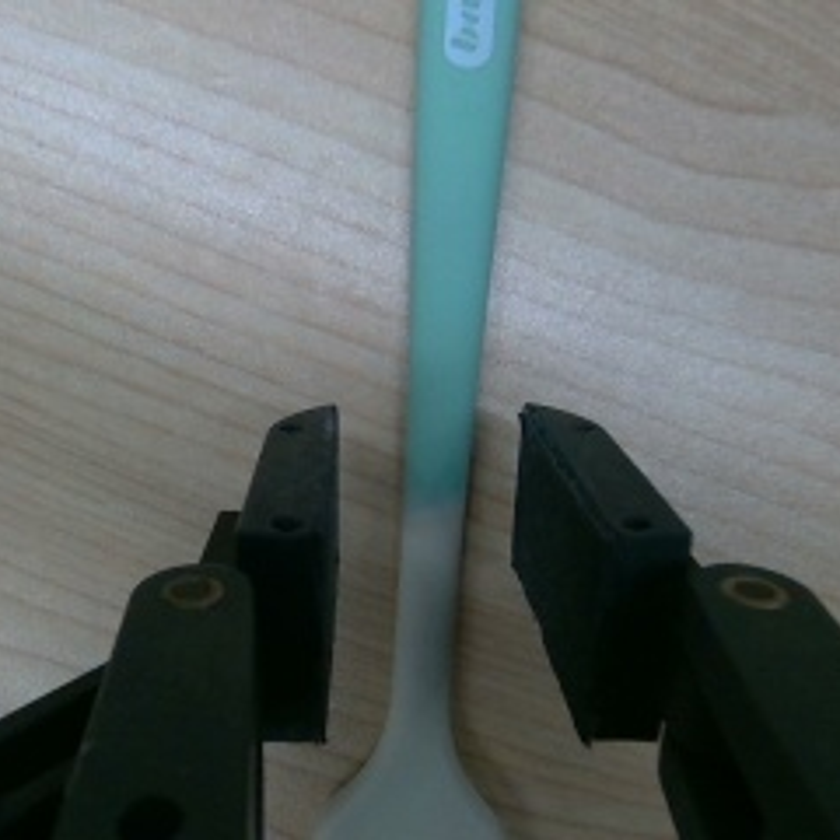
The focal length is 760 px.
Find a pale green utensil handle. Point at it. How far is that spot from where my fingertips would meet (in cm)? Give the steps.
Where the fingertips would meet: pixel (426, 463), depth ≈ 11.2 cm
Pale green utensil handle: pixel (467, 166), depth ≈ 11.4 cm
Ahead = object depth - fingertip depth = 11.4 - 11.2 = 0.2 cm
Right of the fingertips ≈ 0.6 cm
Down from the fingertips ≈ -4.4 cm
Straight-line distance = √(ahead² + right² + down²) = √(0.2² + 0.6² + (-4.4)²) = 4.4 cm
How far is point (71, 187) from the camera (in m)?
0.12
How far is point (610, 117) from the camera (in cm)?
11.8
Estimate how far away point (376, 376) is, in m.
0.12
